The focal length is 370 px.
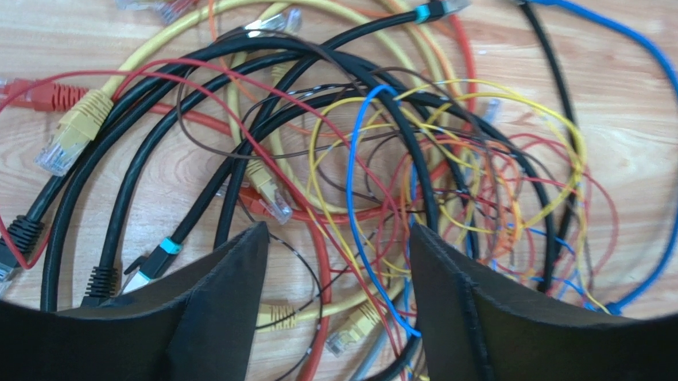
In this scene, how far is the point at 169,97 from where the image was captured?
0.202 metres

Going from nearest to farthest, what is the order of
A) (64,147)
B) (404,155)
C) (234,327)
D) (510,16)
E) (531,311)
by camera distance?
(531,311) → (234,327) → (64,147) → (404,155) → (510,16)

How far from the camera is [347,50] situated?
0.234 m

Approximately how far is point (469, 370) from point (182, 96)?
0.625 feet

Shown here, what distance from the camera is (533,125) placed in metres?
0.282

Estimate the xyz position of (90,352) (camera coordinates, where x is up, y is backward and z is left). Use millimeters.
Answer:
(-21, -47, 32)

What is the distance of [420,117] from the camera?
24.1 centimetres

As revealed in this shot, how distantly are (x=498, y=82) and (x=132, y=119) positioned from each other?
0.792 ft

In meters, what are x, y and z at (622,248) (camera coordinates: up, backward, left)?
(-0.049, -0.308, -0.237)

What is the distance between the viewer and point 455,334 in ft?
0.283

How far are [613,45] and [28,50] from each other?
16.22 inches

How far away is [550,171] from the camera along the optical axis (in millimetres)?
286

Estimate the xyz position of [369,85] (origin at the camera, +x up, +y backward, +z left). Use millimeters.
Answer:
(53, -189, -15)

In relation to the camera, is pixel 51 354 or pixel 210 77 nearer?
pixel 51 354

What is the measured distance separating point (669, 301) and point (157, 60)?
17.26 inches

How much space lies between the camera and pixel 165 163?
0.664 feet

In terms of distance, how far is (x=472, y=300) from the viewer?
0.254 feet

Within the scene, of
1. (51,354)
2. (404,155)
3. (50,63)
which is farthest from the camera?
(404,155)

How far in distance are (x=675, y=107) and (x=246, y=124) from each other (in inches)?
14.98

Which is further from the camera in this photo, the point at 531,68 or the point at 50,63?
the point at 531,68

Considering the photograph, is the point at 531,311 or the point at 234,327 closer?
the point at 531,311

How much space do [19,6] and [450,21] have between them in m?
0.250

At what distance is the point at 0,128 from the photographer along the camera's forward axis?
0.591 ft
